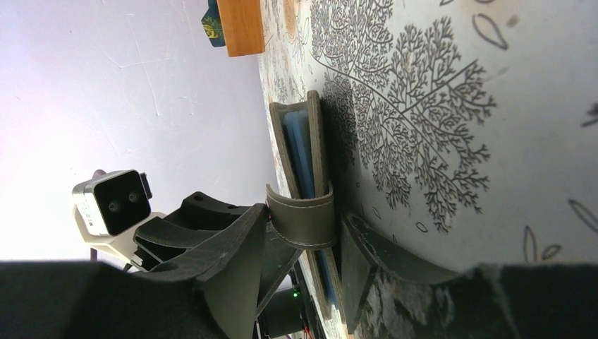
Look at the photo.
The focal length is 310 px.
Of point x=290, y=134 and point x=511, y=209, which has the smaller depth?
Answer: point x=511, y=209
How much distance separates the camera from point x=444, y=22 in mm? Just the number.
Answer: 62
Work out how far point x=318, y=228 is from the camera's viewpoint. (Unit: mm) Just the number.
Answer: 132
